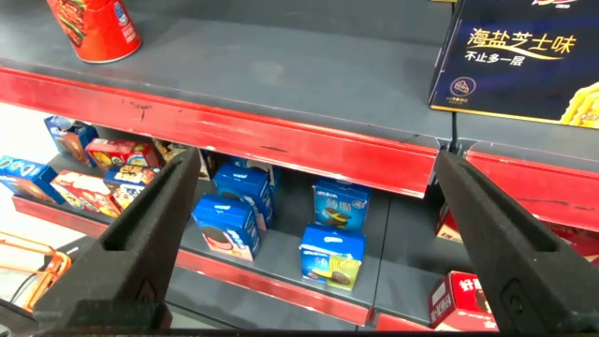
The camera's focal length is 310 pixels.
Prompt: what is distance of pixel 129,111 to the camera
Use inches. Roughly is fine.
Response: 12

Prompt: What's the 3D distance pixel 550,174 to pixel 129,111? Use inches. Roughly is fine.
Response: 14

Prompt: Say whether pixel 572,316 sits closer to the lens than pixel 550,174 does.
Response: yes

